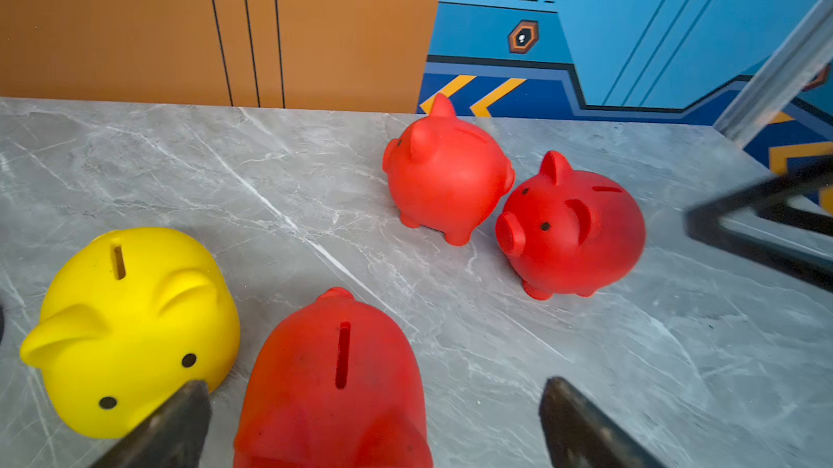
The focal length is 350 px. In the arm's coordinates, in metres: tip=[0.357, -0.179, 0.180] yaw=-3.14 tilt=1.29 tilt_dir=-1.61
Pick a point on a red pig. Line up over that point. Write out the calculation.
Red pig: pixel (332, 449)
Spot straight below the gripper: (354, 461)
Error right in the picture ≈ -0.009 m
Error up in the picture ≈ 0.004 m
Picture right, in the arm's axes = (cos(yaw), sin(yaw)) = (cos(-3.14), sin(-3.14)) = (-1.000, -0.002)
Picture up, in the arm's axes = (-sin(yaw), cos(yaw)) = (0.002, -1.000)
Move = error right × picture right + error up × picture up = -0.009 × (-1.000, -0.002) + 0.004 × (0.002, -1.000) = (0.009, -0.004) m
Target = tip + move = (0.357, -0.179) + (0.009, -0.004) = (0.366, -0.183) m
Length of the move = √(0.009² + (-0.004)²) = 0.010 m
Already lined up (within 0.02 m)? 0.010 < 0.02, so yes
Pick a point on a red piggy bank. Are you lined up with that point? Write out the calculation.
Red piggy bank: pixel (571, 223)
Spot straight below the gripper: (354, 461)
Error right in the picture ≈ 0.162 m
Error up in the picture ≈ 0.149 m
Picture right, in the arm's axes = (cos(yaw), sin(yaw)) = (cos(-3.14), sin(-3.14)) = (-1.000, -0.002)
Picture up, in the arm's axes = (-sin(yaw), cos(yaw)) = (0.002, -1.000)
Move = error right × picture right + error up × picture up = 0.162 × (-1.000, -0.002) + 0.149 × (0.002, -1.000) = (-0.162, -0.149) m
Target = tip + move = (0.357, -0.179) + (-0.162, -0.149) = (0.195, -0.328) m
Length of the move = √((-0.162)² + (-0.149)²) = 0.220 m
Lined up (within 0.02 m)? 0.220 ≥ 0.02, so no
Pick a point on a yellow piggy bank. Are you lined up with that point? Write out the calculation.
Yellow piggy bank: pixel (137, 330)
Spot straight below the gripper: (354, 461)
Error right in the picture ≈ -0.107 m
Error up in the picture ≈ 0.048 m
Picture right, in the arm's axes = (cos(yaw), sin(yaw)) = (cos(-3.14), sin(-3.14)) = (-1.000, -0.002)
Picture up, in the arm's axes = (-sin(yaw), cos(yaw)) = (0.002, -1.000)
Move = error right × picture right + error up × picture up = -0.107 × (-1.000, -0.002) + 0.048 × (0.002, -1.000) = (0.107, -0.048) m
Target = tip + move = (0.357, -0.179) + (0.107, -0.048) = (0.464, -0.227) m
Length of the move = √(0.107² + (-0.048)²) = 0.117 m
Lined up (within 0.02 m)? 0.117 ≥ 0.02, so no
